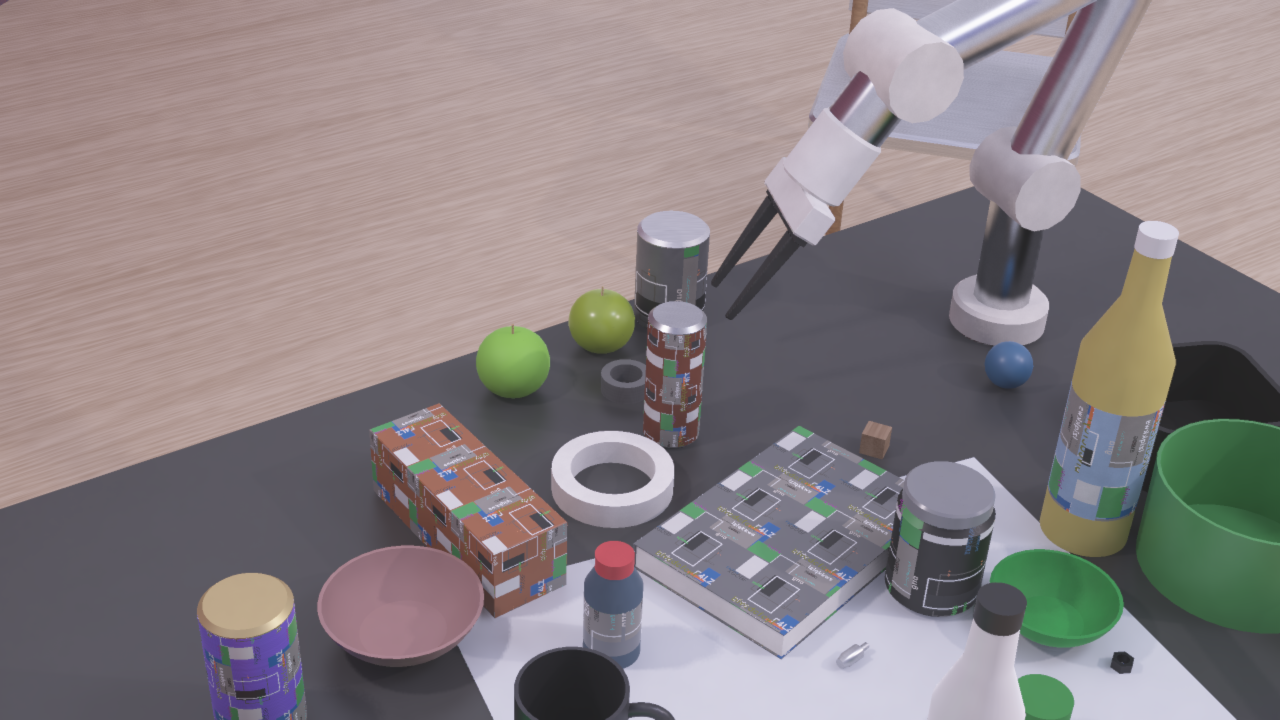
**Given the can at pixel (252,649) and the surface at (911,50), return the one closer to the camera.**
The can at pixel (252,649)

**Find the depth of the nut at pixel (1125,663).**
4.0 feet

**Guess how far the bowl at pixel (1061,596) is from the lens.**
4.2 feet

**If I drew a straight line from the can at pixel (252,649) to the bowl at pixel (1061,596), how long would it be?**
2.1 feet

